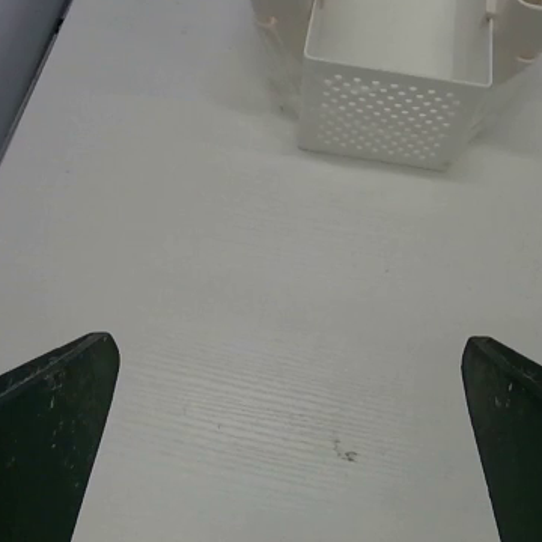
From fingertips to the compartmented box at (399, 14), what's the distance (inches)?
17.0

